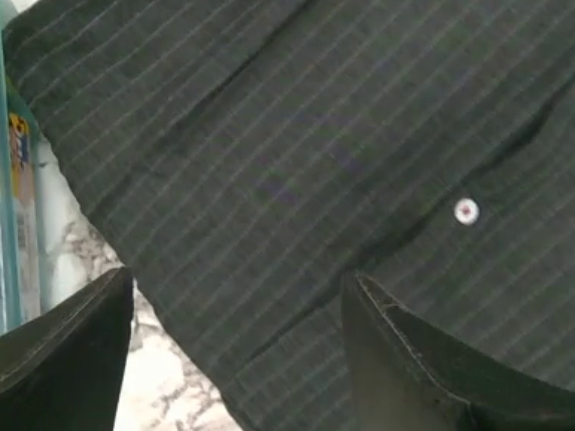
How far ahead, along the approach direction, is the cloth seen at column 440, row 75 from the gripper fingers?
15.4 centimeters
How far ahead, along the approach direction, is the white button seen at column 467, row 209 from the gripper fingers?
10.0 centimeters
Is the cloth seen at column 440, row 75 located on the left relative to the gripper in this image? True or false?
false
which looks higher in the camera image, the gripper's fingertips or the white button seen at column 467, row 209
the white button seen at column 467, row 209
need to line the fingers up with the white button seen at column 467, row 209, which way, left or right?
right
